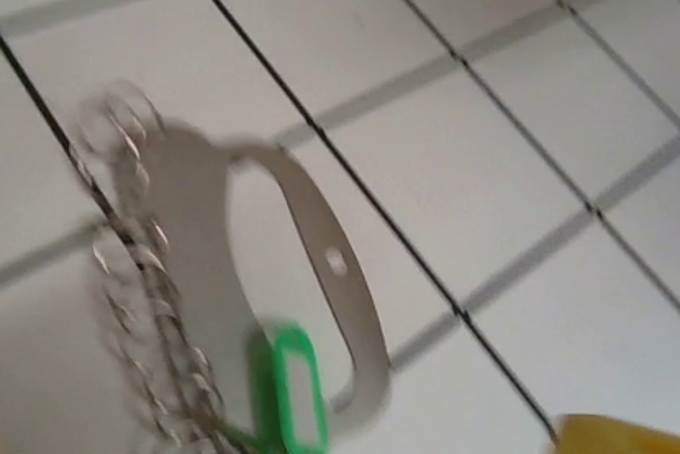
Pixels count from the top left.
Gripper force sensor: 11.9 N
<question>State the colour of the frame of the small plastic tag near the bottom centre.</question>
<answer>Bright green</answer>
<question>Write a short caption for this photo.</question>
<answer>Chain and tagged metal piece on white tiles</answer>
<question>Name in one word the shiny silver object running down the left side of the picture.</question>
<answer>Chain</answer>
<question>Suppose you drive the end effector forward by 0.051 m. Would you still come up short of the spot at (290,394)? True or false?</question>
<answer>True.</answer>
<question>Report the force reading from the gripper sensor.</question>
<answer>The gripper force sensor reads 11.9 N.</answer>
